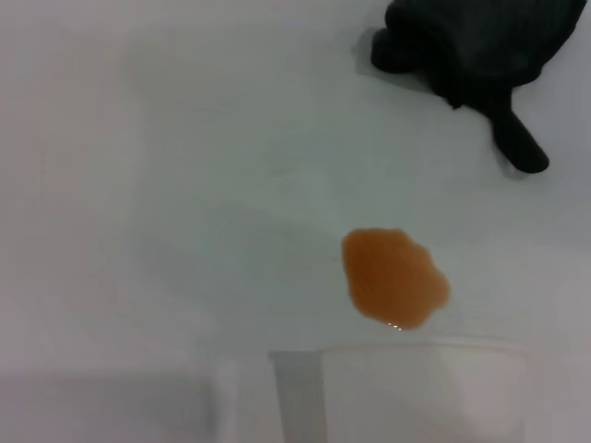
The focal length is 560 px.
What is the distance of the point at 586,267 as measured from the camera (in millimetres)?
270

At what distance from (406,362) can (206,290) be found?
0.089 meters

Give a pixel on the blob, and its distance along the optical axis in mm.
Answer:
[394,279], 250 mm

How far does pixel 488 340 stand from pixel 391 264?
52 mm

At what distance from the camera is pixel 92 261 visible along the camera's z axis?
231 millimetres

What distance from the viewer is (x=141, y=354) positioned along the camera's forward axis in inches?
8.60

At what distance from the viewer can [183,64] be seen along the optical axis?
0.920 ft

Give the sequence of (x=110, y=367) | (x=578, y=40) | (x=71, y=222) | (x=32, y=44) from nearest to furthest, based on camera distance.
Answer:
1. (x=110, y=367)
2. (x=71, y=222)
3. (x=32, y=44)
4. (x=578, y=40)

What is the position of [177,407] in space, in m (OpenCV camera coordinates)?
(-0.042, 0.069, 0.213)

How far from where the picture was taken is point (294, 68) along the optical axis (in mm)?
291

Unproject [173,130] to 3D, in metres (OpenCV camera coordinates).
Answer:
(-0.054, -0.044, 0.263)

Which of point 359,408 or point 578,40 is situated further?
point 578,40

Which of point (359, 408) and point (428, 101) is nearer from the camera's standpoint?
point (359, 408)

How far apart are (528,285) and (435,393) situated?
7.1 centimetres

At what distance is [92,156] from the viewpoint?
250 millimetres

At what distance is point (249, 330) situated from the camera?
22.9cm

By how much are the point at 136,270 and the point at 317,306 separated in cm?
7.7

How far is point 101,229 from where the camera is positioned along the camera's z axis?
0.778ft
